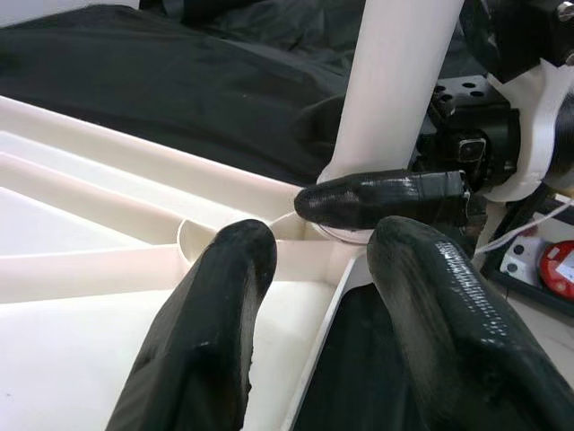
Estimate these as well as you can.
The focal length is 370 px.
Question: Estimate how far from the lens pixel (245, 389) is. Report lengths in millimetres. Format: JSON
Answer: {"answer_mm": 75}

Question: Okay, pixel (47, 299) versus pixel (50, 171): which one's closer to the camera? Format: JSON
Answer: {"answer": "pixel (47, 299)"}

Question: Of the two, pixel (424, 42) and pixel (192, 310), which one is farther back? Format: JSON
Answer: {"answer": "pixel (424, 42)"}

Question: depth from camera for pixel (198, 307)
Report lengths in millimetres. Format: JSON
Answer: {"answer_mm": 62}

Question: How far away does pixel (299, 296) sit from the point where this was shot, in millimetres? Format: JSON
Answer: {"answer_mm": 202}

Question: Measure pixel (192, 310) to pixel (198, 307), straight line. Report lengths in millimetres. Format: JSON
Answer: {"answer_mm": 1}

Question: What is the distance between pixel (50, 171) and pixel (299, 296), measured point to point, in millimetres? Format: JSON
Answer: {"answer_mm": 178}

